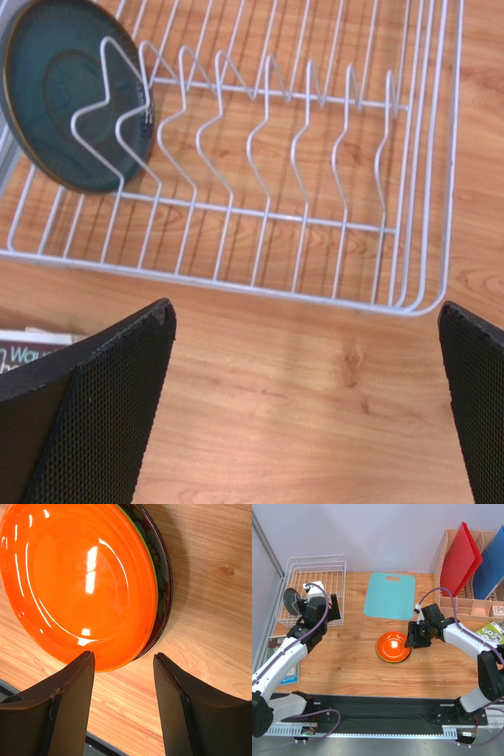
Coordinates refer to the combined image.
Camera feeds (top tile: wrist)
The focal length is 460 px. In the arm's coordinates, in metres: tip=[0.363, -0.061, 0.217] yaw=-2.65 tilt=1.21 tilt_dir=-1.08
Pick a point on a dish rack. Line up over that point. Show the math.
Dish rack: pixel (428, 157)
Going straight down, the gripper lands at: (308, 369)
Offset right in the picture ≈ 0.101 m
Offset up in the picture ≈ 0.178 m
Picture right, in the arm's axes = (cos(yaw), sin(yaw)) = (cos(-2.65), sin(-2.65)) = (-0.882, -0.472)
Picture up, in the arm's axes = (-sin(yaw), cos(yaw)) = (0.472, -0.882)
Move = offset right · picture right + offset up · picture up = 0.101 · (-0.882, -0.472) + 0.178 · (0.472, -0.882) = (-0.005, -0.205) m
Goal = tip + move = (0.363, -0.061) + (-0.005, -0.205) = (0.358, -0.266) m
Distance to move = √((-0.005)² + (-0.205)²) = 0.205 m
Lined up before the move (within 0.02 m)? 0.205 ≥ 0.02, so no
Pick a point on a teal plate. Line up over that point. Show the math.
Teal plate: pixel (53, 84)
Going straight down, the gripper lands at: (308, 369)
Offset right in the picture ≈ -0.180 m
Offset up in the picture ≈ 0.185 m
Picture right, in the arm's axes = (cos(yaw), sin(yaw)) = (cos(-2.65), sin(-2.65)) = (-0.882, -0.472)
Picture up, in the arm's axes = (-sin(yaw), cos(yaw)) = (0.472, -0.882)
Move = offset right · picture right + offset up · picture up = -0.180 · (-0.882, -0.472) + 0.185 · (0.472, -0.882) = (0.246, -0.078) m
Goal = tip + move = (0.363, -0.061) + (0.246, -0.078) = (0.609, -0.139) m
Distance to move = √(0.246² + (-0.078)²) = 0.258 m
Lined up before the move (within 0.02 m)? 0.258 ≥ 0.02, so no
